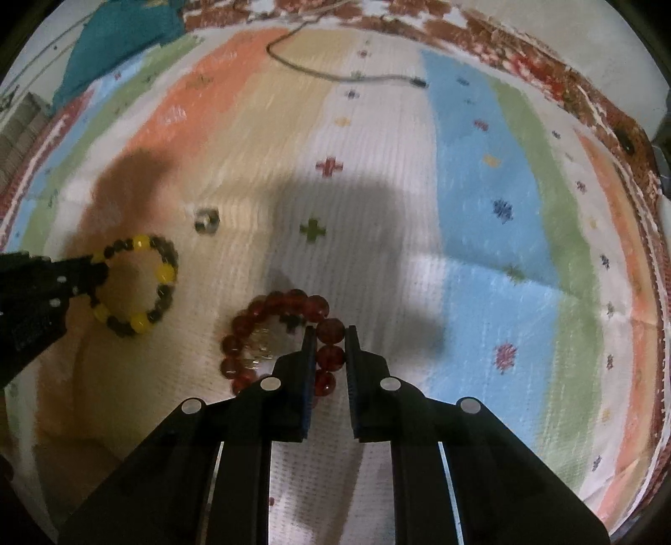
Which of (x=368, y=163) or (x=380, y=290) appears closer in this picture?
(x=380, y=290)

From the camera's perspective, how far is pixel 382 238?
0.16 m

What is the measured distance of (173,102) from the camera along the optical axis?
20.8 cm

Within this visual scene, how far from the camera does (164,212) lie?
0.16m

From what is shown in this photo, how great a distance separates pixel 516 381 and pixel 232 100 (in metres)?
0.35

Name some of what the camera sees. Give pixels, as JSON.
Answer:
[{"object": "red bead bracelet", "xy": [268, 306]}]

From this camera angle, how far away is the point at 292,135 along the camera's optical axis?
0.624 feet

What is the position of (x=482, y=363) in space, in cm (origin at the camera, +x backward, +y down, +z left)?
(-13.7, 5.6, -9.3)

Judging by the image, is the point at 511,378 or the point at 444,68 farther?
the point at 444,68

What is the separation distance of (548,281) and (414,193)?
0.14 meters

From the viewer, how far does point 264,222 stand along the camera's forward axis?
0.16 meters

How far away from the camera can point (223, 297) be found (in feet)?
0.48

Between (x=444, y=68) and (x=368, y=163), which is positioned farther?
(x=444, y=68)

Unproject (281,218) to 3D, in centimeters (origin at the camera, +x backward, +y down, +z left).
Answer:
(-16.3, -3.7, 3.5)

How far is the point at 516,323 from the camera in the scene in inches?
5.72

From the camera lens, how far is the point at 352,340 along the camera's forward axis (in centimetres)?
10.8

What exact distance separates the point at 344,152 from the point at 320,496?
23.6 centimetres

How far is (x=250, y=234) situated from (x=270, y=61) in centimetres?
25.7
